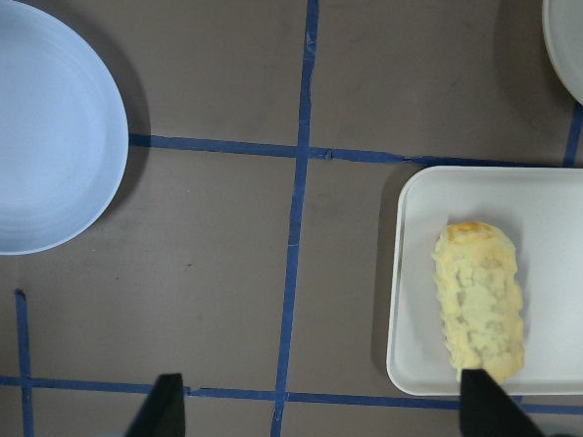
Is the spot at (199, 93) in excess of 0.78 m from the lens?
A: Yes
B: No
B
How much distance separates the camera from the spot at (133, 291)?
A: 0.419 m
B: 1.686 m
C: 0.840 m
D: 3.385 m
A
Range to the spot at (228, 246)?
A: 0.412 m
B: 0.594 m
A
